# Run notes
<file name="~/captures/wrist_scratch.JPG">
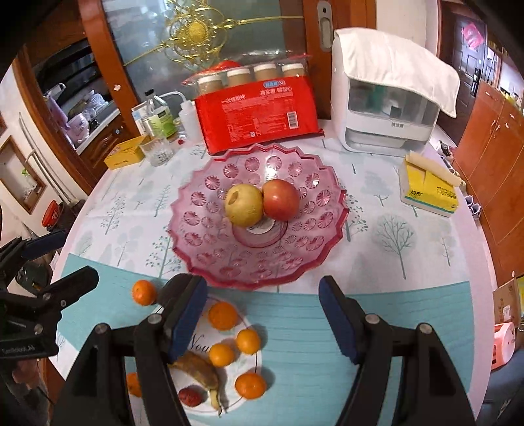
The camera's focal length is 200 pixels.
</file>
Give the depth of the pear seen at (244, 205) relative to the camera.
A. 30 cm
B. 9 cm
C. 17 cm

A. 30 cm

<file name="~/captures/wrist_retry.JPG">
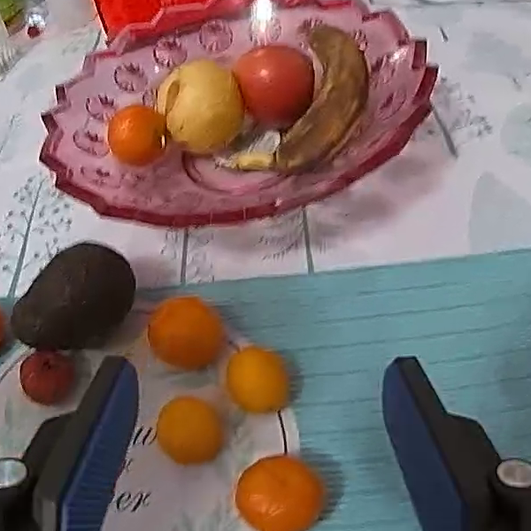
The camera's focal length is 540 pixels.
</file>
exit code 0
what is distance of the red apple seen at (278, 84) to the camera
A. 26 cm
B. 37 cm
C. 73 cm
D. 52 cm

B. 37 cm

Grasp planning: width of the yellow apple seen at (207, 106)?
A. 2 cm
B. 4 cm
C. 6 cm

C. 6 cm

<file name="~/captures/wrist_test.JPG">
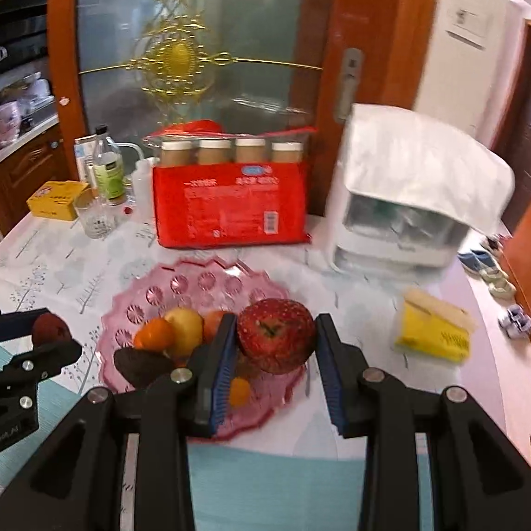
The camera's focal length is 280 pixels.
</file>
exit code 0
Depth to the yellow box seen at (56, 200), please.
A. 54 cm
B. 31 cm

A. 54 cm

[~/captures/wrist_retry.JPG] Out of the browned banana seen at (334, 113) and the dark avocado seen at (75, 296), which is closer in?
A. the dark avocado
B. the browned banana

A. the dark avocado

